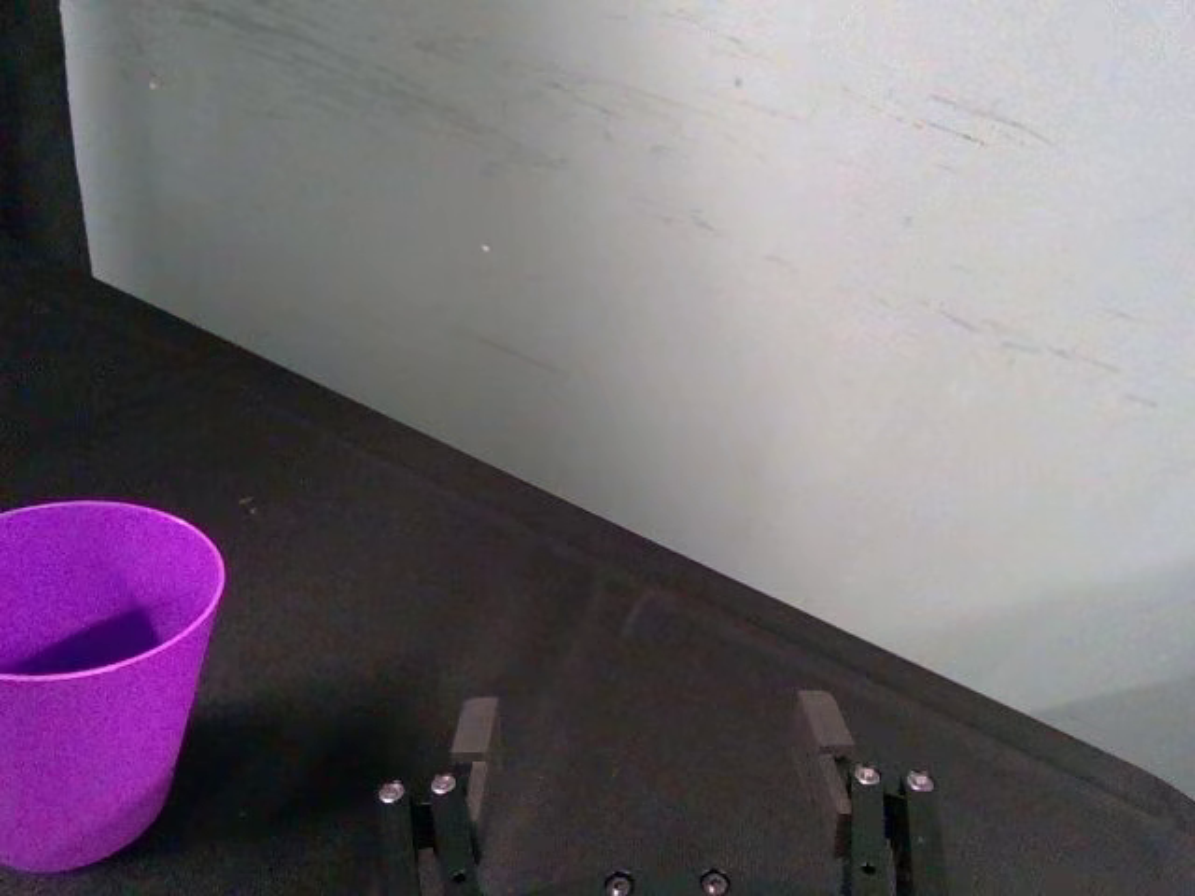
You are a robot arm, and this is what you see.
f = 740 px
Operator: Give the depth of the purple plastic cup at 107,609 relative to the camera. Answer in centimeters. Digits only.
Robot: 20.9
